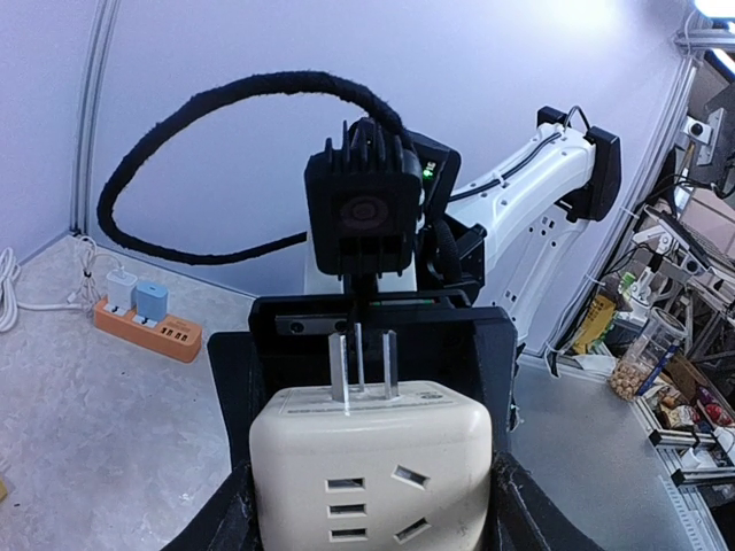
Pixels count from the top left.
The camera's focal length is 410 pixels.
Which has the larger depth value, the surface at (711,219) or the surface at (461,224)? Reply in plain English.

Of the pair the surface at (711,219) and the surface at (461,224), the one farther out is the surface at (711,219).

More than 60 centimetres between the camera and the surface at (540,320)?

yes

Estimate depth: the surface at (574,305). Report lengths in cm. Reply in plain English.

From where the picture was taken, the surface at (574,305) is about 76.0 centimetres away.

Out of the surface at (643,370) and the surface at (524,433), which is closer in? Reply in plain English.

Comparing how far the surface at (643,370) and the surface at (524,433) are from the camera, the nearer is the surface at (524,433).

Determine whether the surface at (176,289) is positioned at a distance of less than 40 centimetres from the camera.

no

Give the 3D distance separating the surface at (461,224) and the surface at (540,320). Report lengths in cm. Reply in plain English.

A string stretched from the surface at (461,224) to the surface at (540,320) would measure 57.7 centimetres.

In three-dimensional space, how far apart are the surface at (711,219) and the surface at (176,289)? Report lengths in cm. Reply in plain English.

The surface at (176,289) lies at a distance from the surface at (711,219) of about 472.0 centimetres.

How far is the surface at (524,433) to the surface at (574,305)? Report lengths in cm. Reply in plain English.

The distance of the surface at (524,433) from the surface at (574,305) is about 31.0 centimetres.

